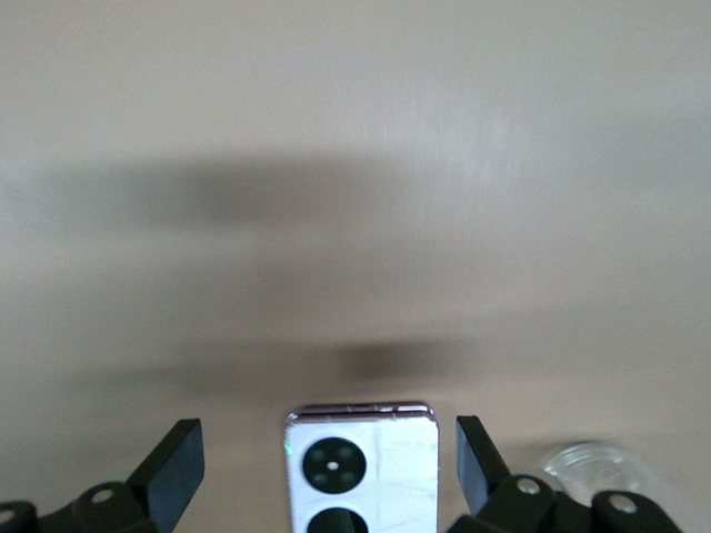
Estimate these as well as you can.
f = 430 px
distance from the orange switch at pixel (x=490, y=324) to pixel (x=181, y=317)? No orange switch visible
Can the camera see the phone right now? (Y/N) Y
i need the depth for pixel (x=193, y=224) ~198 millimeters
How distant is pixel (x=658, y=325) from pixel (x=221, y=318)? ~216 millimeters
